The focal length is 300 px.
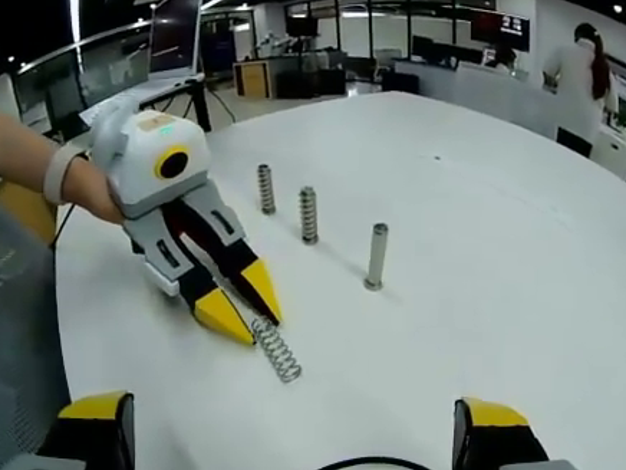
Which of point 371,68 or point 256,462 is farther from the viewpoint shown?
point 371,68

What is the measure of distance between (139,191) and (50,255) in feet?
0.97

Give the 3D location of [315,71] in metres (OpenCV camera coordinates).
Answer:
(0.086, -2.796, 4.667)

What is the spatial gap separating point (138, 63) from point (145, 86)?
17.981ft

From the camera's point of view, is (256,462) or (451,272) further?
(451,272)

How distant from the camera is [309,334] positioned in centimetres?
21.4

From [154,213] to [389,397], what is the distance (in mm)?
213

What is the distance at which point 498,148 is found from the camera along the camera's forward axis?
1.866 ft

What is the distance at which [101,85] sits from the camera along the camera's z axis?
4.11 metres

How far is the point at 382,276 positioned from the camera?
261mm

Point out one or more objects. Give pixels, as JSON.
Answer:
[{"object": "black cable", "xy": [348, 463]}]

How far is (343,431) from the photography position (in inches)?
6.01

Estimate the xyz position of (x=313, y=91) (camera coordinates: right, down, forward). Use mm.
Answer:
(50, -2385, 4662)

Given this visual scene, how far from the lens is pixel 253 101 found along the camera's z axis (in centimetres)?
465.7

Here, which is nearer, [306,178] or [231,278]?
[231,278]

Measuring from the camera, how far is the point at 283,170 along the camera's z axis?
1.495 ft

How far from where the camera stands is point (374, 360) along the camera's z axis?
0.638 feet

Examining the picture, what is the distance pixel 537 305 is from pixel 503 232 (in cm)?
11.5
